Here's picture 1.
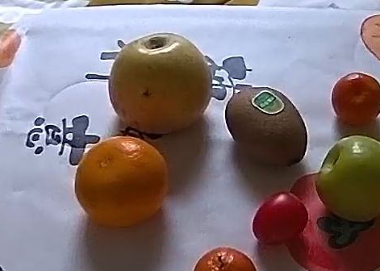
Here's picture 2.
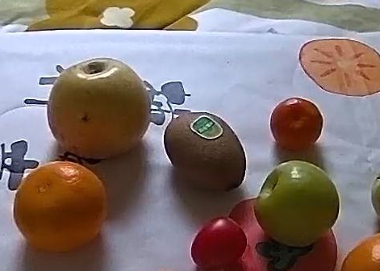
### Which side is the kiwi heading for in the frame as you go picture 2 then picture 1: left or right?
right

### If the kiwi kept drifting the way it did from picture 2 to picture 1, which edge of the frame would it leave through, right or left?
right

